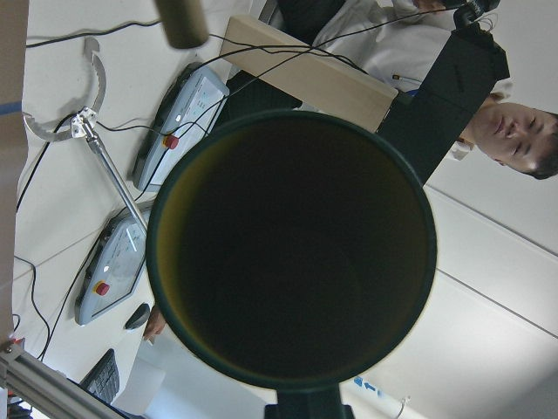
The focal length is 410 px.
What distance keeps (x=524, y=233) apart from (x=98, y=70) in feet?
7.30

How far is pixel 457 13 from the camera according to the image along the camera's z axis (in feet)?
2.62

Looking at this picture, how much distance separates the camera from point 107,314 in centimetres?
115.2

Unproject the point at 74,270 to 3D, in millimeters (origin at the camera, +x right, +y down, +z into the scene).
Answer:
(-429, 122, 850)

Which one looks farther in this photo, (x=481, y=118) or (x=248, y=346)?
(x=481, y=118)

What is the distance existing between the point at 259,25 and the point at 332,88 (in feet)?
0.72

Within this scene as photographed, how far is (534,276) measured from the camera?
87.24 inches

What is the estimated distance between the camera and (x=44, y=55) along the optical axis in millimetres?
500

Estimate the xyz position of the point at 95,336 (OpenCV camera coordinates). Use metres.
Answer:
(-0.522, 0.353, 1.150)

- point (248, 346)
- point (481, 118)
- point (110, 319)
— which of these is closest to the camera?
point (248, 346)

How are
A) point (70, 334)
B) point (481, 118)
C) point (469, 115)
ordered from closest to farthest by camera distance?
point (469, 115) < point (70, 334) < point (481, 118)

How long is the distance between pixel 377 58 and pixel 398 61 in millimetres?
62

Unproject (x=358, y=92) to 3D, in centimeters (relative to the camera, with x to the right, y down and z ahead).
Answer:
(16.9, -25.5, 86.3)

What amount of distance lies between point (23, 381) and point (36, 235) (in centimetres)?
23.7

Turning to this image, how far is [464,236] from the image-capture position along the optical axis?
2266 millimetres

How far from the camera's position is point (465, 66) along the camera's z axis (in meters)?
0.77

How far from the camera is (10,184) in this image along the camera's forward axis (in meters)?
0.41

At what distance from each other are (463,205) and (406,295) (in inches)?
89.96

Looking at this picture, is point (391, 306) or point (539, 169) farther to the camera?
point (539, 169)

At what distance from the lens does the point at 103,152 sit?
663 mm

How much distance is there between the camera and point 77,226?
2.532 feet

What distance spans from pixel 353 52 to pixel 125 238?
873mm

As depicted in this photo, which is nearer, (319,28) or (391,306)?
(391,306)
